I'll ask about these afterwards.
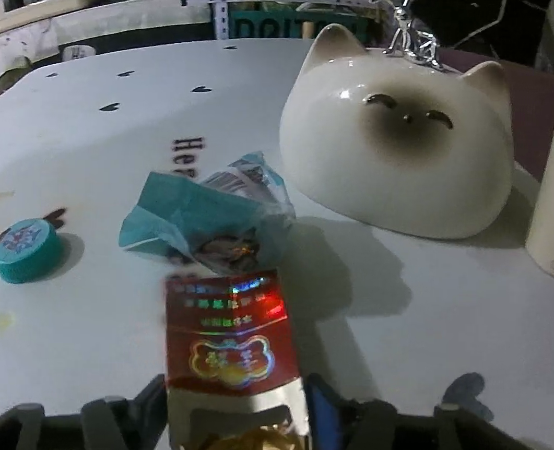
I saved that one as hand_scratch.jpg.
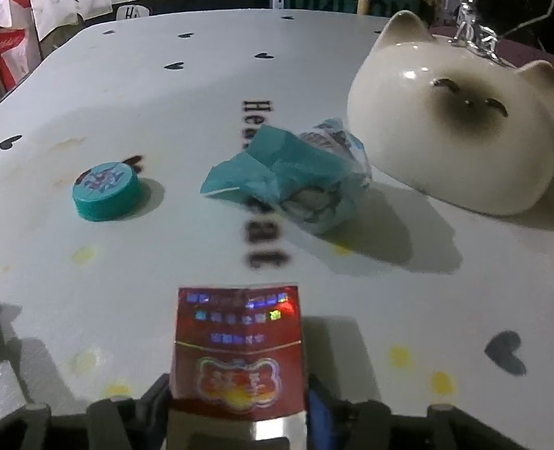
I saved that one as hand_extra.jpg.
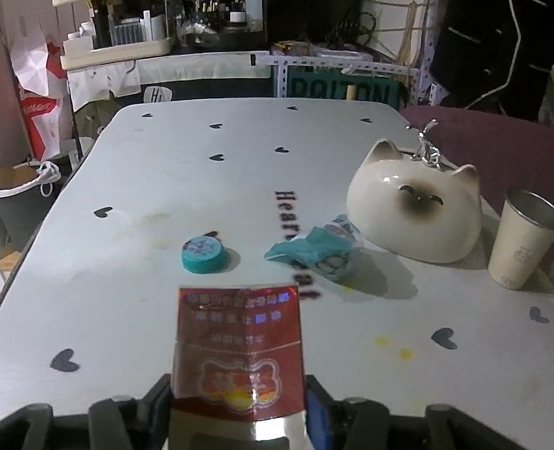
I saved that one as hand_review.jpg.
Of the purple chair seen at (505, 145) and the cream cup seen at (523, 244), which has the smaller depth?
Of the purple chair seen at (505, 145) and the cream cup seen at (523, 244), the one in front from the camera's view is the cream cup.

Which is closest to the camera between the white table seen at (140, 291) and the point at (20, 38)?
In the depth comparison of the white table seen at (140, 291) and the point at (20, 38), the closer one is the white table seen at (140, 291).

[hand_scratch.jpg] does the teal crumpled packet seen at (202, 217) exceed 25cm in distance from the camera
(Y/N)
N

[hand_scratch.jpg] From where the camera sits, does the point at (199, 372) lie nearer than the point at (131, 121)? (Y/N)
Y

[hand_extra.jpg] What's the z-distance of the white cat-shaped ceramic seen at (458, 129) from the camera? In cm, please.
The camera sees the white cat-shaped ceramic seen at (458, 129) at a depth of 23.3cm.

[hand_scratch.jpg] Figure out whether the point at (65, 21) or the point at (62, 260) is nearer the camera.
Checking the point at (62, 260) against the point at (65, 21), the one with less depth is the point at (62, 260).

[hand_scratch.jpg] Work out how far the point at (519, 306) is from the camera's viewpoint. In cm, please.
The distance from the camera to the point at (519, 306) is 20.7cm.

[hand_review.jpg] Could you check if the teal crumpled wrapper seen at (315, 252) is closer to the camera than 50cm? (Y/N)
Y

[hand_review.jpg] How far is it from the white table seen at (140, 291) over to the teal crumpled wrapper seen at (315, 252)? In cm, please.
The distance of the white table seen at (140, 291) from the teal crumpled wrapper seen at (315, 252) is about 18.4cm.

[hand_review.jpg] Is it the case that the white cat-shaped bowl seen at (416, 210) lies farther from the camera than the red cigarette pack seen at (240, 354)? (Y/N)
Y

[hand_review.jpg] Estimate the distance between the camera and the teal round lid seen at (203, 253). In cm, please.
The teal round lid seen at (203, 253) is at a depth of 41.4cm.

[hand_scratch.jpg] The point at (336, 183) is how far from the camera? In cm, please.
The point at (336, 183) appears at a camera distance of 25.0cm.

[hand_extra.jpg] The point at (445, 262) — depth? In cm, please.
In camera coordinates, the point at (445, 262) has a depth of 22.6cm.

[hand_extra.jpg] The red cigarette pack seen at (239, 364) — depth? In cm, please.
The red cigarette pack seen at (239, 364) has a depth from the camera of 13.0cm.

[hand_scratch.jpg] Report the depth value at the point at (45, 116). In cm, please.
The distance between the lens and the point at (45, 116) is 42.9cm.

